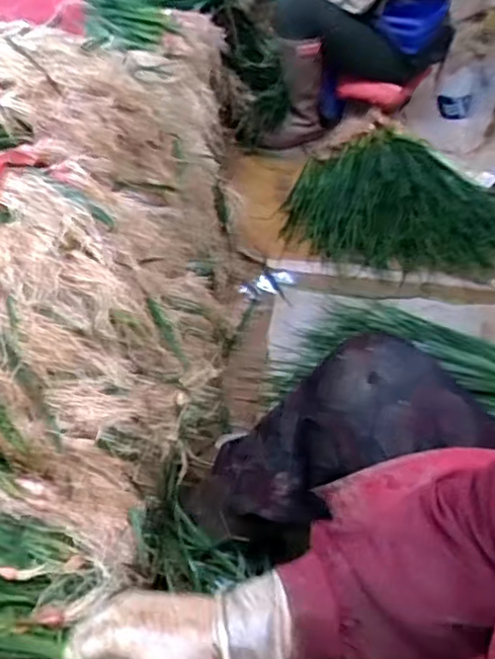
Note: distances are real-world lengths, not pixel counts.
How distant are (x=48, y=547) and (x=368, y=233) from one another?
1118mm

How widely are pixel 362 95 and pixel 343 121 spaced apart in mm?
109

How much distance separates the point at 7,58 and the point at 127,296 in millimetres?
321

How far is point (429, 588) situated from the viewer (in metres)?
0.424

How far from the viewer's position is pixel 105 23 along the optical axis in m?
1.443

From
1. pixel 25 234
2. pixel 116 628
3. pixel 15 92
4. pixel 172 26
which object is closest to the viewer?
pixel 116 628

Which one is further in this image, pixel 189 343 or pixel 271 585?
pixel 189 343

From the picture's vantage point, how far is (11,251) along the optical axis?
675mm

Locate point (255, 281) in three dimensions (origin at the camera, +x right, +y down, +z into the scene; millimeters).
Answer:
(18, -104, 1429)

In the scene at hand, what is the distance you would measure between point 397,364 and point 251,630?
0.254m

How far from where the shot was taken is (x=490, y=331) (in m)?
1.427

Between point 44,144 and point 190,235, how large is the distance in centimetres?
32.5

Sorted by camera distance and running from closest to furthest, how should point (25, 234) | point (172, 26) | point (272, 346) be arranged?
point (25, 234)
point (272, 346)
point (172, 26)

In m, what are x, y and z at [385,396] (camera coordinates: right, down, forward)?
(0.117, 0.057, 0.557)

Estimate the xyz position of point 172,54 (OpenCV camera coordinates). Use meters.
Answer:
(-0.177, -0.650, 1.534)

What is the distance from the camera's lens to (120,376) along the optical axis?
74.3 cm

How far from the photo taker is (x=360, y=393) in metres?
0.561

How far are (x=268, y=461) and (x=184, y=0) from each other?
158.7cm

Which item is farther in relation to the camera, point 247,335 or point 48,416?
point 247,335

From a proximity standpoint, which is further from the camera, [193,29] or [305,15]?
[305,15]

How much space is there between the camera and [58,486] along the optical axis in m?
0.708

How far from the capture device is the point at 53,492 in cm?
70.9

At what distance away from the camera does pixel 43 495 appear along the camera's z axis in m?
0.705
